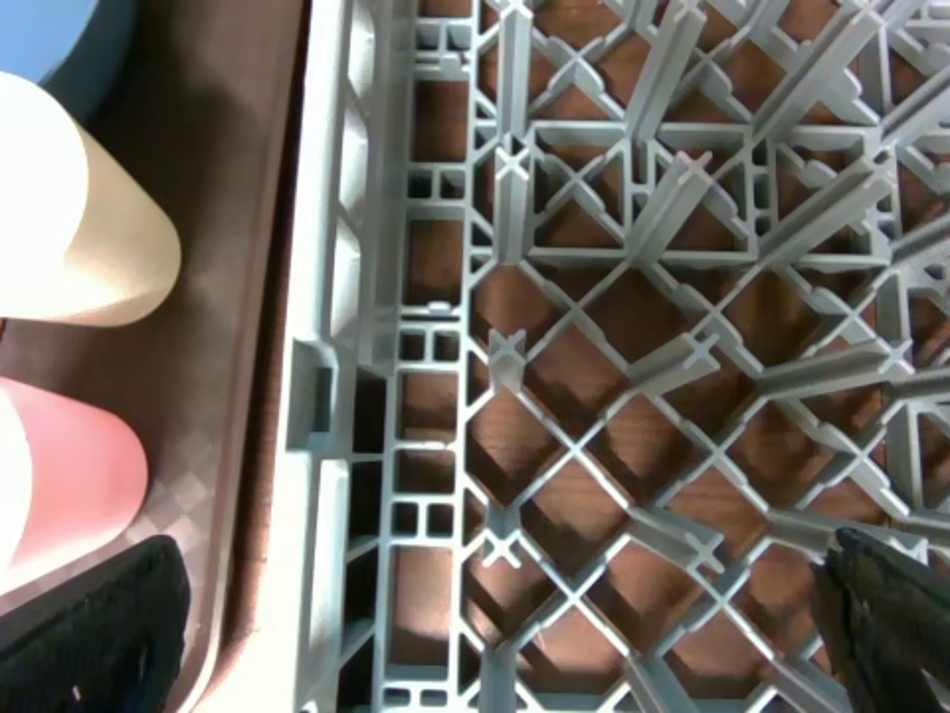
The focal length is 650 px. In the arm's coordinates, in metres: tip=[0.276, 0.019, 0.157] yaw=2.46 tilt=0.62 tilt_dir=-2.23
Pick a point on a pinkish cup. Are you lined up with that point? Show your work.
Pinkish cup: pixel (6, 478)
Going straight down, the gripper lands at: (499, 521)
Offset right in the image: about -0.136 m
Offset up in the image: about 0.015 m
Image right, in the arm's axes = (cos(yaw), sin(yaw)) = (cos(2.46), sin(2.46)) = (-0.777, 0.630)
Image up, in the arm's axes = (-sin(yaw), cos(yaw)) = (-0.630, -0.777)
Move = offset right * image right + offset up * image up = -0.136 * (-0.777, 0.630) + 0.015 * (-0.630, -0.777) = (0.096, -0.097) m
Target = tip + move = (0.276, 0.019) + (0.096, -0.097) = (0.372, -0.078) m
Distance to move = sqrt(0.096^2 + (-0.097)^2) = 0.136 m
Lined up (within 0.02 m)? 0.136 >= 0.02, so no
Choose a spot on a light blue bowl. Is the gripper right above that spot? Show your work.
Light blue bowl: pixel (24, 46)
Going straight down, the gripper lands at: (499, 521)
Offset right in the image: about -0.216 m
Offset up in the image: about 0.206 m
Image right, in the arm's axes = (cos(yaw), sin(yaw)) = (cos(2.46), sin(2.46)) = (-0.777, 0.630)
Image up, in the arm's axes = (-sin(yaw), cos(yaw)) = (-0.630, -0.777)
Move = offset right * image right + offset up * image up = -0.216 * (-0.777, 0.630) + 0.206 * (-0.630, -0.777) = (0.038, -0.296) m
Target = tip + move = (0.276, 0.019) + (0.038, -0.296) = (0.314, -0.277) m
Distance to move = sqrt(0.038^2 + (-0.296)^2) = 0.298 m
Lined up (within 0.02 m)? 0.298 >= 0.02, so no
